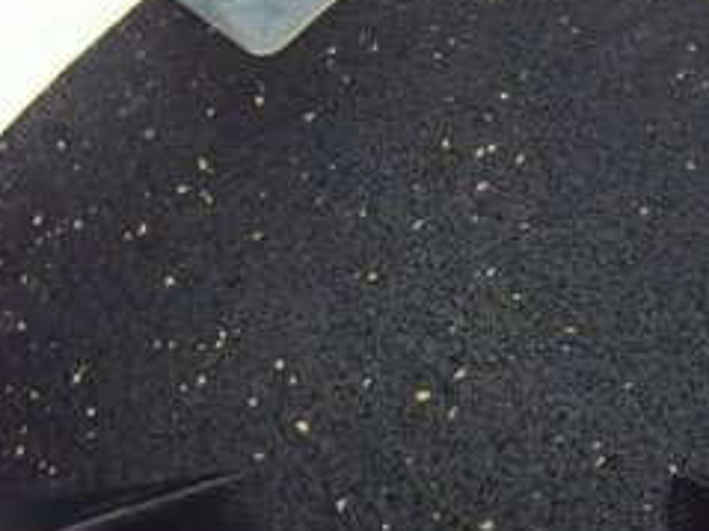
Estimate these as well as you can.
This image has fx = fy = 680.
closest to lens, pixel (648, 108) or pixel (642, 470): pixel (642, 470)
farther from viewpoint pixel (54, 123) vs pixel (535, 54): pixel (54, 123)
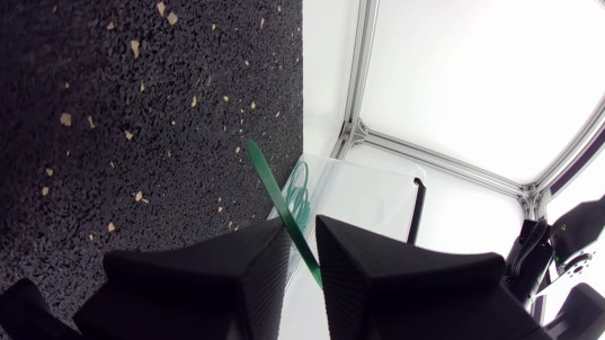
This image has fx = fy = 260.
closest to lens, pixel (197, 52) or pixel (331, 18): pixel (197, 52)
farther from viewpoint pixel (401, 80) vs pixel (270, 20): pixel (401, 80)
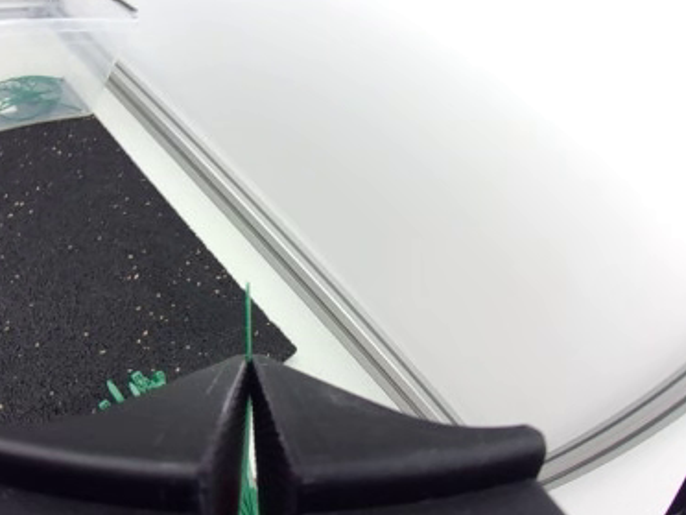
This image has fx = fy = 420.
farther from viewpoint pixel (321, 102) vs pixel (476, 445): pixel (321, 102)
